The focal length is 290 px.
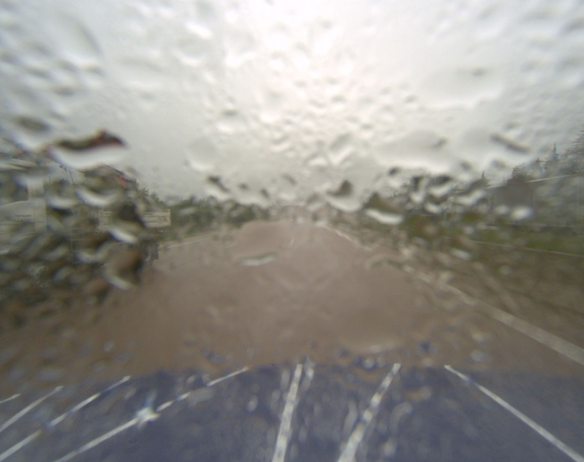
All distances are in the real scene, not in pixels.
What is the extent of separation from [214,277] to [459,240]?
23.1ft

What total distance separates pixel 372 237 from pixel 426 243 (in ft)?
23.5

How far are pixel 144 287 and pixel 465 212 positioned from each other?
96.8ft

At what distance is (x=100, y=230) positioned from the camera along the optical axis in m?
7.67

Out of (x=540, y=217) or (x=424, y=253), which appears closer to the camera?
(x=424, y=253)

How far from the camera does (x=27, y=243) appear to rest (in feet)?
19.0

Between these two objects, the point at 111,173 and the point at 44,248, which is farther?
the point at 111,173

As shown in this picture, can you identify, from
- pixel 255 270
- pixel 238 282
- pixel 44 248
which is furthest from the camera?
pixel 255 270

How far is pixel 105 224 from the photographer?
783cm

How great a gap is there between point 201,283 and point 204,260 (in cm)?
456

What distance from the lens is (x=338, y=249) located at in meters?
13.9

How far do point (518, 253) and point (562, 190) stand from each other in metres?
17.1

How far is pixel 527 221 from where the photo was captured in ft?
65.5

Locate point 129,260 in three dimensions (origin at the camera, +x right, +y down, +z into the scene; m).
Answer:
(-4.86, 0.87, 8.81)

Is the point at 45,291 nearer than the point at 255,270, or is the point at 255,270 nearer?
the point at 45,291

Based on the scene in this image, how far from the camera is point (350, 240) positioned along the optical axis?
61.2 feet

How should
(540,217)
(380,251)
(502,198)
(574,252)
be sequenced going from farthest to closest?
(502,198), (540,217), (380,251), (574,252)

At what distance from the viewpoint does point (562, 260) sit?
15.6 ft

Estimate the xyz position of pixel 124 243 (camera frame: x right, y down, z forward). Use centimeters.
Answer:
(-505, 38, 887)

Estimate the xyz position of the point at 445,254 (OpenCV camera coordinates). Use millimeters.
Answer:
(4356, 649, 8058)

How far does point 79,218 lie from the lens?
771 cm

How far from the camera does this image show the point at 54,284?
6270 millimetres

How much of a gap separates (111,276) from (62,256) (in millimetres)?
2705
